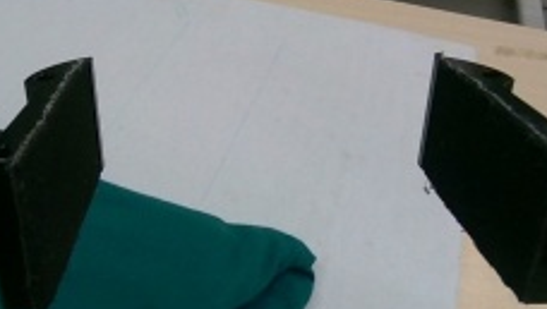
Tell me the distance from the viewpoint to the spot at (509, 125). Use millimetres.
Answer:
Around 89 millimetres
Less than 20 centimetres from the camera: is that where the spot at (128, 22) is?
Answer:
No
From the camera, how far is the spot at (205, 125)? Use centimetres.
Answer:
Around 30.1 centimetres
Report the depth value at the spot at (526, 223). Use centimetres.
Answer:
Around 8.7 centimetres
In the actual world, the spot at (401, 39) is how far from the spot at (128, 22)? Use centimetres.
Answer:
Around 19.7 centimetres
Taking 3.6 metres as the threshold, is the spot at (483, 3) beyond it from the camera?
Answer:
No
